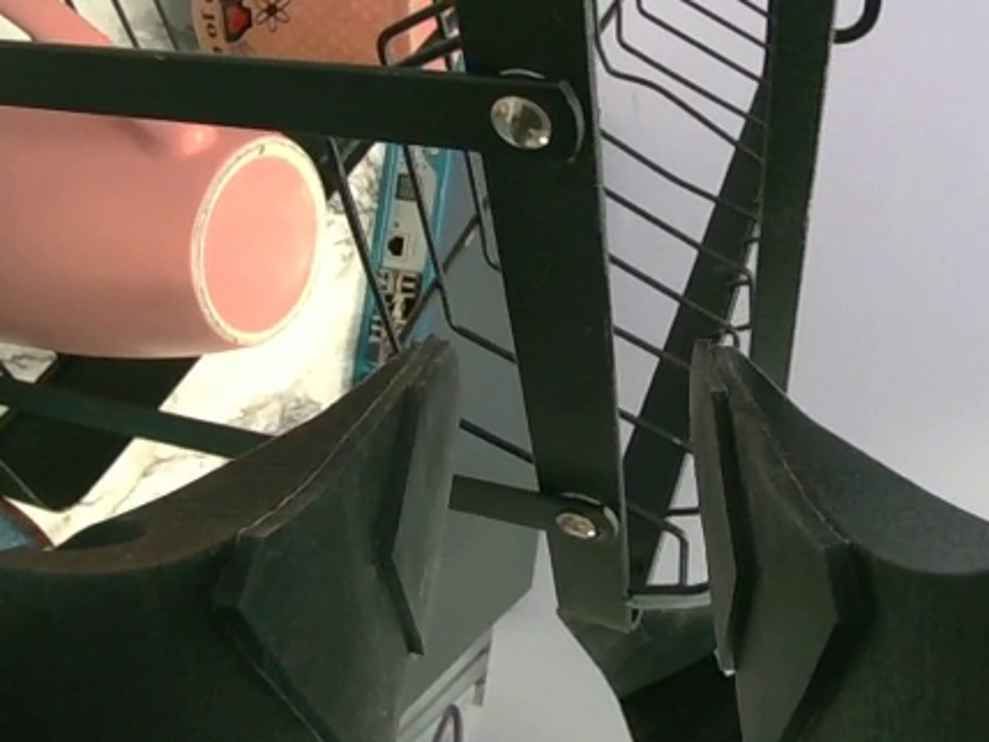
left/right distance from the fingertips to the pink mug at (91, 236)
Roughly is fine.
Left by 5 in.
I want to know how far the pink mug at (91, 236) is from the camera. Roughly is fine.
About 9 in.
